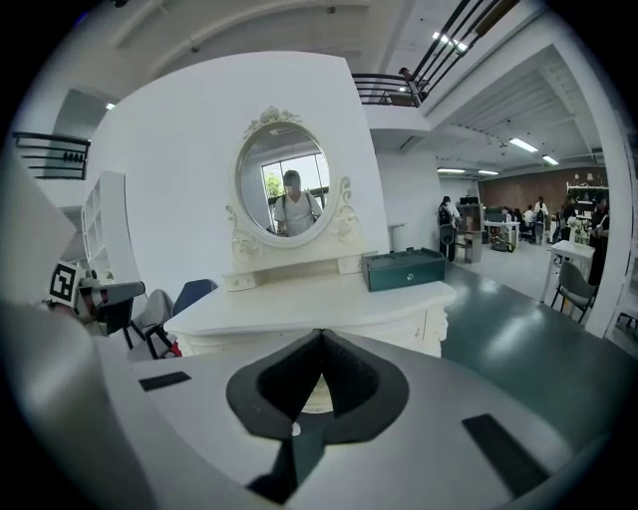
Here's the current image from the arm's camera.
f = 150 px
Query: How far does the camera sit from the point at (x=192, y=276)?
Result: ~79.9cm.
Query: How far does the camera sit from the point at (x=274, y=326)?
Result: ~36.0cm.
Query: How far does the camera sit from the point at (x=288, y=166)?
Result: ~66.1cm.
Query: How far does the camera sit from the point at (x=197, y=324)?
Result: ~38.5cm.
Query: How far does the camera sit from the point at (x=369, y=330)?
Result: ~33.9cm.
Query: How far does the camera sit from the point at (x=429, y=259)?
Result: ~39.6cm.
